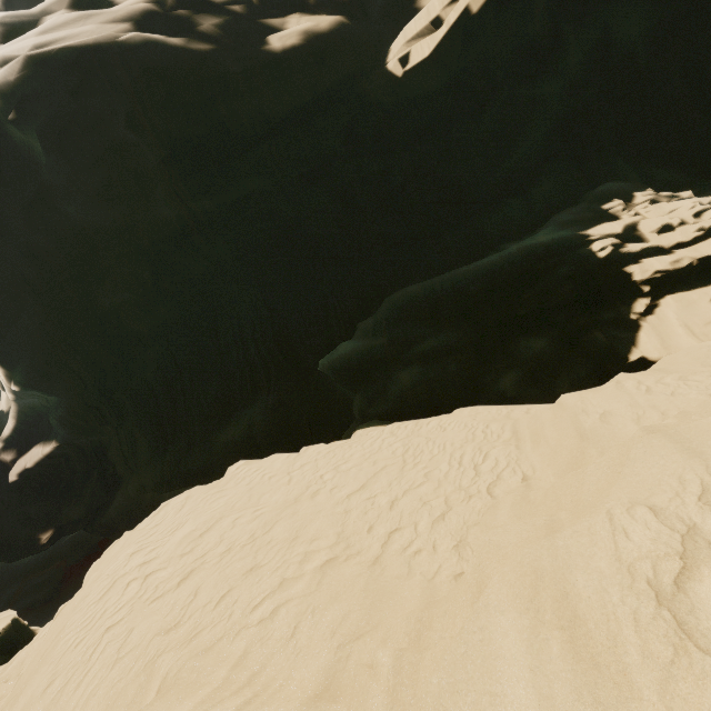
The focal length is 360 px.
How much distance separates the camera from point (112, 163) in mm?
22328

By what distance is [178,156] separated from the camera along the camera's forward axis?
835 inches

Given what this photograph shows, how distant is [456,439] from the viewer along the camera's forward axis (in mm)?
9828

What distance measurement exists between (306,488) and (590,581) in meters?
7.92

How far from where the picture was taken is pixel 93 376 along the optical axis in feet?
89.5

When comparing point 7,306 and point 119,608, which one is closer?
point 119,608

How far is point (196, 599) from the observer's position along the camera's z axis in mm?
6176

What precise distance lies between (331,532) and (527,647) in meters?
5.39

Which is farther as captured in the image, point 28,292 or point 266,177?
point 28,292

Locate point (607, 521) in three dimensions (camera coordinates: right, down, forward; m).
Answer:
(1.93, 1.27, 2.73)

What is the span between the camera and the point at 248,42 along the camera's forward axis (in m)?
22.8

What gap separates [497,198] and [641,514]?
73.8ft

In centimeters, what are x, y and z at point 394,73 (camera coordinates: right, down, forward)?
(227, -1622, 2047)

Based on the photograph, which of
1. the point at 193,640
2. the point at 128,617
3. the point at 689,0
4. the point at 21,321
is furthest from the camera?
the point at 21,321

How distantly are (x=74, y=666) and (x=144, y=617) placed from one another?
111cm

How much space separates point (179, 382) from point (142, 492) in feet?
31.0

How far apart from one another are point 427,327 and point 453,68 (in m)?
14.5

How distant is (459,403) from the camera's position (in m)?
15.4

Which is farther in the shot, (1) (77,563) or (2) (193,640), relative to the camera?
(1) (77,563)

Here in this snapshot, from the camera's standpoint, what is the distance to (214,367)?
2552 centimetres

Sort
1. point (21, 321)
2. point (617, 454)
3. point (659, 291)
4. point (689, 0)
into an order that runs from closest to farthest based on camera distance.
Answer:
point (617, 454) < point (659, 291) < point (689, 0) < point (21, 321)

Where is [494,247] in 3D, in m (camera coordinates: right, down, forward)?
(7.59, -5.89, 19.34)

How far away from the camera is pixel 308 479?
33.4ft
